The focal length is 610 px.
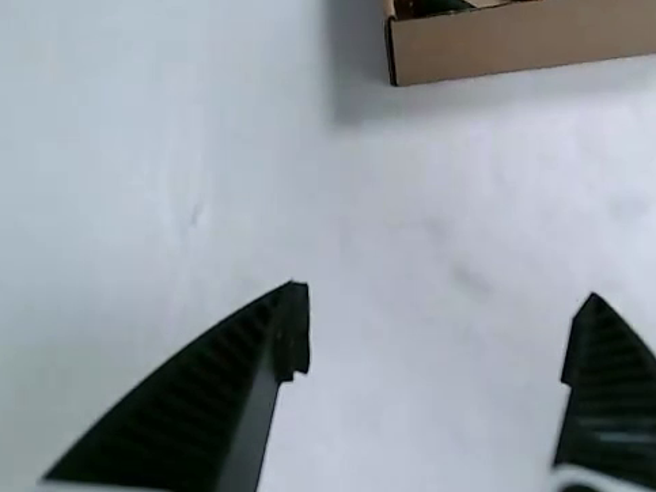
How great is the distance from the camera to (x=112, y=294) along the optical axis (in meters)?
0.288

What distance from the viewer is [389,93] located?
306 mm

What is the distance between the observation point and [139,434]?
0.300 feet

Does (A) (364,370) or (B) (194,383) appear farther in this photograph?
(A) (364,370)

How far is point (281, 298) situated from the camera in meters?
0.125

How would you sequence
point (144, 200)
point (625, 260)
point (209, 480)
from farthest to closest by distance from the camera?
point (144, 200)
point (625, 260)
point (209, 480)

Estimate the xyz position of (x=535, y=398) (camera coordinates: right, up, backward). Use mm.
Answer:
(82, -60, -243)

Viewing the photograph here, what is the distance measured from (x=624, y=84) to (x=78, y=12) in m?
0.305

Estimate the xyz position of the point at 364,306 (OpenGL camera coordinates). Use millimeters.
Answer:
(16, -26, -268)

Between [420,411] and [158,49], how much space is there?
23.8 cm

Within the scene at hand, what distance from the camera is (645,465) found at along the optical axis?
8.2 centimetres

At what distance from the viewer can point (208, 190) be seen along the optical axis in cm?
30.1

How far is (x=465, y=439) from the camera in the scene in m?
0.242

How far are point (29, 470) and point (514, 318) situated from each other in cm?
21.2

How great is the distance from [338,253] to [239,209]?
0.054m

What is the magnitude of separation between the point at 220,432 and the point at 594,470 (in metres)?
0.052

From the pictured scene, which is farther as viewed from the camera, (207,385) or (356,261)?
(356,261)

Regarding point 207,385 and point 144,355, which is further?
point 144,355

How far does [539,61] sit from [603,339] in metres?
0.215

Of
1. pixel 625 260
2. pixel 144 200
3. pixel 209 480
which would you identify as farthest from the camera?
pixel 144 200

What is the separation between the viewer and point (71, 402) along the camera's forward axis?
27.2 cm

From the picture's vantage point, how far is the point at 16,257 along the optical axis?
0.999 ft

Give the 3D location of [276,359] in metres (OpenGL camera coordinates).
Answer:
(-0.010, -0.021, -0.117)
